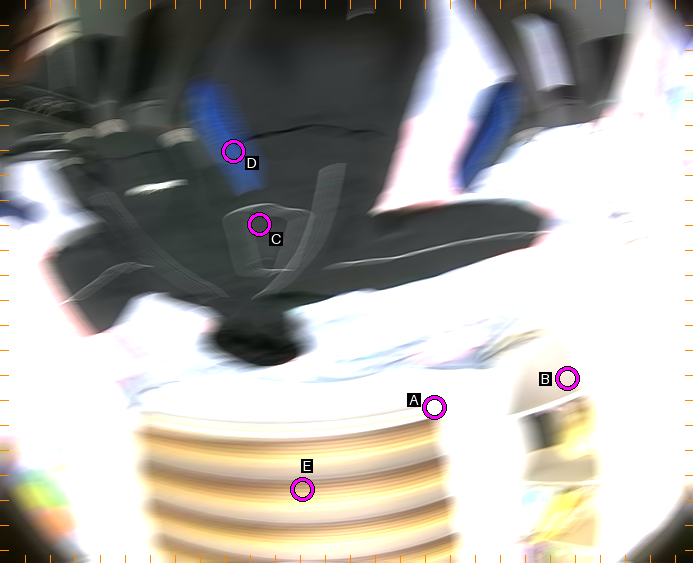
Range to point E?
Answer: Approximately 74.1 centimeters
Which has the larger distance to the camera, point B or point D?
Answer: Point B
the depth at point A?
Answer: Approximately 98.6 centimeters
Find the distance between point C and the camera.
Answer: Approximately 39.3 centimeters
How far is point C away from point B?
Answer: Approximately 119.6 centimeters
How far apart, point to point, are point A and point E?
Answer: Approximately 63.3 centimeters
